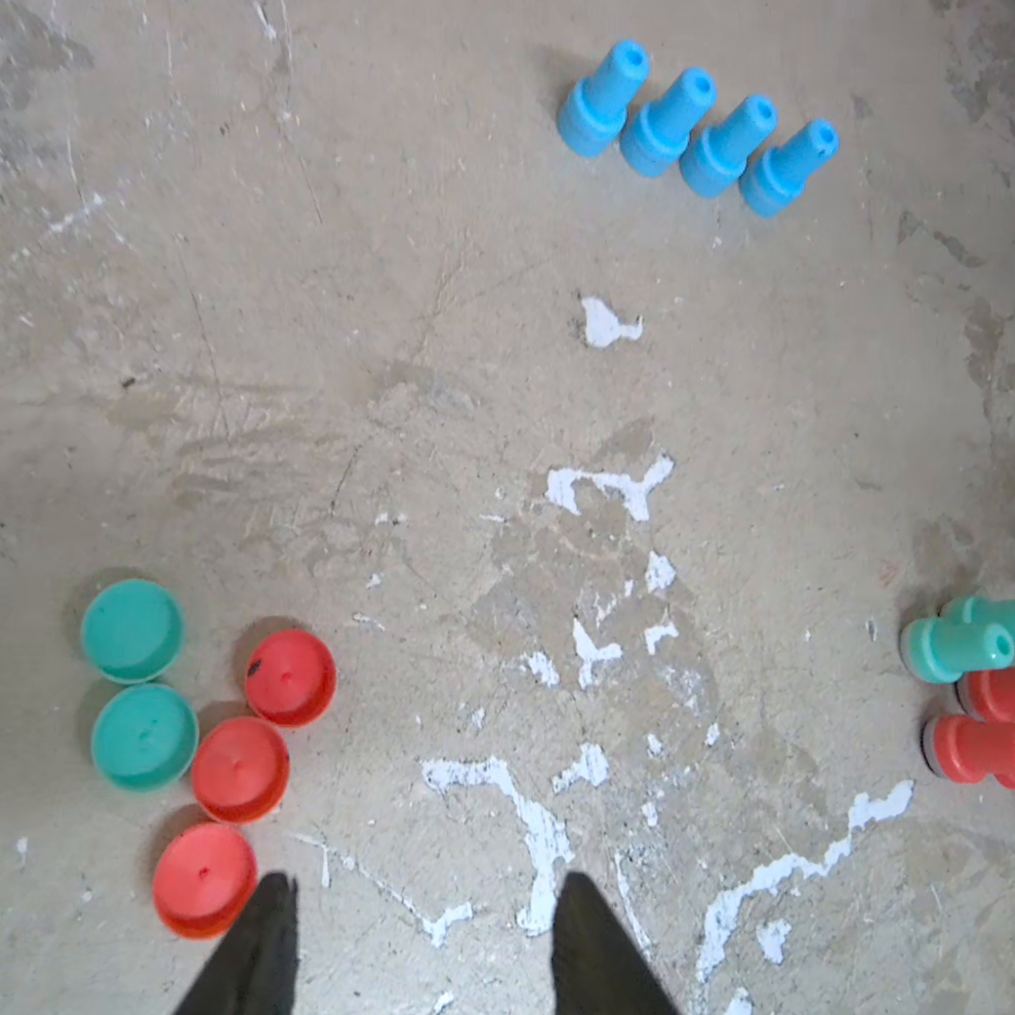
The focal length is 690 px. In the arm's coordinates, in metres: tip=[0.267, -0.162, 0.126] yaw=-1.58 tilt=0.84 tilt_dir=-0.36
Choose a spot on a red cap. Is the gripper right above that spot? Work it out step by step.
Red cap: at (292, 674)
Going straight down, the gripper lands at: (285, 832)
Gap right in the image ~ -0.001 m
Gap up in the image ~ 0.041 m
Image right, in the arm's axes = (cos(yaw), sin(yaw)) = (cos(-1.58), sin(-1.58)) = (-0.009, -1.000)
Image up, in the arm's axes = (-sin(yaw), cos(yaw)) = (1.000, -0.009)
Move = gap right * image right + gap up * image up = -0.001 * (-0.009, -1.000) + 0.041 * (1.000, -0.009) = (0.041, 0.001) m
Target = tip + move = (0.267, -0.162) + (0.041, 0.001) = (0.308, -0.161) m
Length of the move = sqrt(0.041**2 + 0.001**2) = 0.041 m
Lined up (within 0.02 m)? 0.041 >= 0.02, so no
